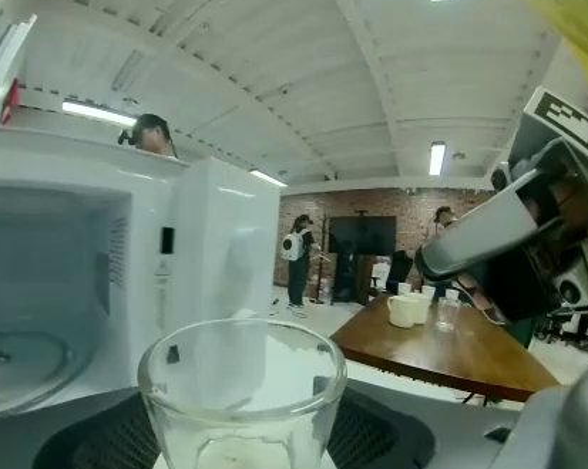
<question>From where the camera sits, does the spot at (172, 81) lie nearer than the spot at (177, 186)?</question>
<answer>No</answer>
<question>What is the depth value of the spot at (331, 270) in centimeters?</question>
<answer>439 cm</answer>
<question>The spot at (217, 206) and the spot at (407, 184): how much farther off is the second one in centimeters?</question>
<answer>427 cm</answer>
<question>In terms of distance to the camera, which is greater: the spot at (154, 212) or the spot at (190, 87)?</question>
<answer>The spot at (190, 87)</answer>
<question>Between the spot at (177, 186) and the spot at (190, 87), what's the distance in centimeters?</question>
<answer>302 cm</answer>
